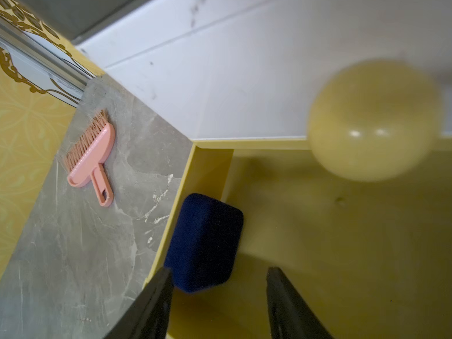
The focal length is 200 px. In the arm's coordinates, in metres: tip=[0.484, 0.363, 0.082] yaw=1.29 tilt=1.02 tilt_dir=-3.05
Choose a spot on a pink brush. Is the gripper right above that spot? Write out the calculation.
Pink brush: at (91, 160)
Going straight down, the gripper lands at: (261, 274)
Gap right in the picture: about -0.289 m
Gap up in the picture: about 0.160 m
Picture right, in the arm's axes = (cos(yaw), sin(yaw)) = (cos(1.29), sin(1.29)) = (0.277, 0.961)
Picture up, in the arm's axes = (-sin(yaw), cos(yaw)) = (-0.961, 0.277)
Move = gap right * picture right + gap up * picture up = -0.289 * (0.277, 0.961) + 0.160 * (-0.961, 0.277) = (-0.234, -0.233) m
Target = tip + move = (0.484, 0.363) + (-0.234, -0.233) = (0.250, 0.130) m
Length of the move = sqrt((-0.234)^2 + (-0.233)^2) = 0.330 m
Lined up (within 0.02 m)? 0.330 >= 0.02, so no
